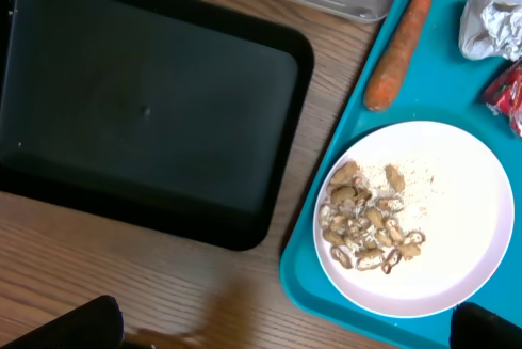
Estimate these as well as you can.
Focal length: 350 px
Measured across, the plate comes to 188 mm.
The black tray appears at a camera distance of 308 mm.
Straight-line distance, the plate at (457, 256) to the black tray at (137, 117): 329 mm.
